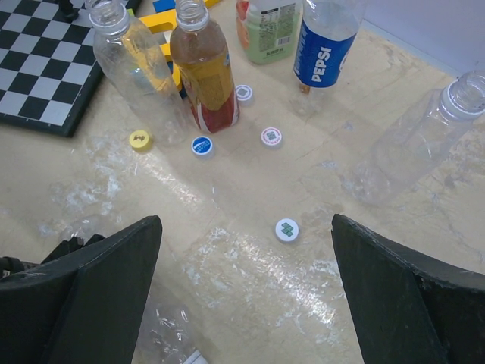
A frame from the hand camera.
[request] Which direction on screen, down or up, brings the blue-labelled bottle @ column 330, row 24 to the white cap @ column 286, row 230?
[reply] Down.
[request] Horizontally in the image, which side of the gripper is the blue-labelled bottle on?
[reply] Right.
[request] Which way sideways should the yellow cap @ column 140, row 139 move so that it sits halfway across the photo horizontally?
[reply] Right.
